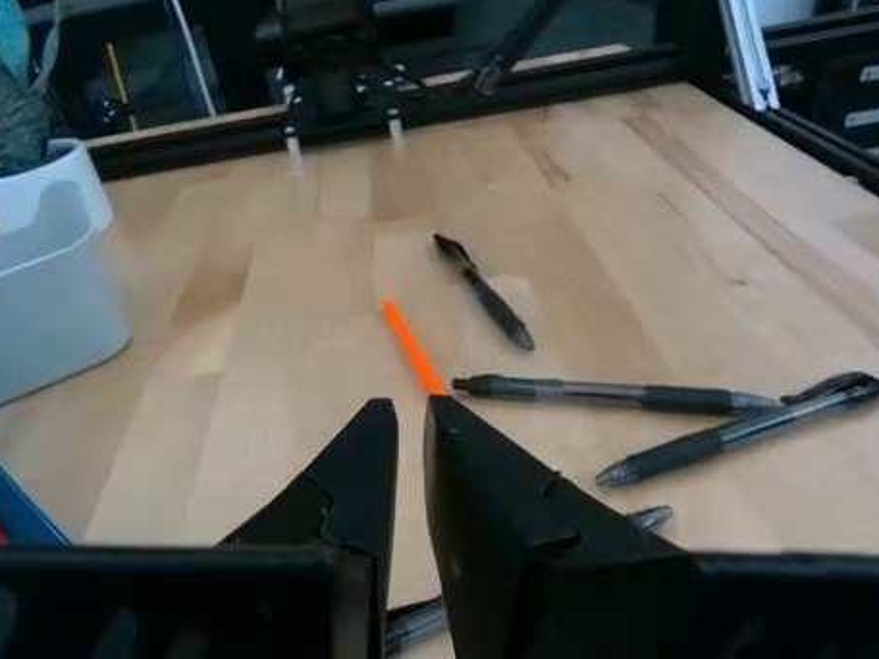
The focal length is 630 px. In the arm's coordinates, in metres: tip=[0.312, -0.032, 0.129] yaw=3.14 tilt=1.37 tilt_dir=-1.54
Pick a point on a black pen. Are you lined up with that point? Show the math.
Black pen: pixel (856, 388)
Where the gripper would land, going straight down: below the picture
Offset right in the picture ≈ 0.187 m
Offset up in the picture ≈ 0.125 m
Picture right, in the arm's axes = (cos(yaw), sin(yaw)) = (cos(3.14), sin(3.14)) = (-1.000, 0.002)
Picture up, in the arm's axes = (-sin(yaw), cos(yaw)) = (-0.002, -1.000)
Move = offset right · picture right + offset up · picture up = 0.187 · (-1.000, 0.002) + 0.125 · (-0.002, -1.000) = (-0.187, -0.125) m
Target = tip + move = (0.312, -0.032) + (-0.187, -0.125) = (0.125, -0.157) m
Length of the move = √((-0.187)² + (-0.125)²) = 0.225 m
Lined up (within 0.02 m)? 0.225 ≥ 0.02, so no
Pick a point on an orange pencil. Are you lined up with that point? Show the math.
Orange pencil: pixel (394, 315)
Where the gripper would land, going straight down: below the picture
Offset right in the picture ≈ -0.007 m
Offset up in the picture ≈ 0.235 m
Picture right, in the arm's axes = (cos(yaw), sin(yaw)) = (cos(3.14), sin(3.14)) = (-1.000, 0.002)
Picture up, in the arm's axes = (-sin(yaw), cos(yaw)) = (-0.002, -1.000)
Move = offset right · picture right + offset up · picture up = -0.007 · (-1.000, 0.002) + 0.235 · (-0.002, -1.000) = (0.007, -0.235) m
Target = tip + move = (0.312, -0.032) + (0.007, -0.235) = (0.319, -0.267) m
Length of the move = √(0.007² + (-0.235)²) = 0.235 m
Lined up (within 0.02 m)? 0.235 ≥ 0.02, so no
